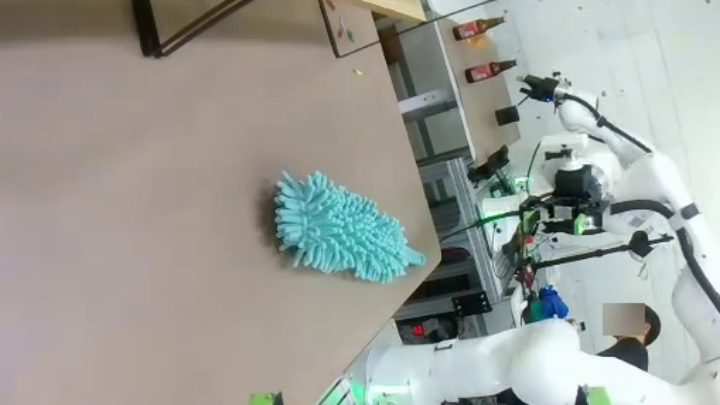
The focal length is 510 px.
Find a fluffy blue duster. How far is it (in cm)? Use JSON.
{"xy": [334, 228], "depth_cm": 62.3}
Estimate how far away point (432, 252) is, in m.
1.022
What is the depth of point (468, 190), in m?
1.911
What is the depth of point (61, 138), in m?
0.330
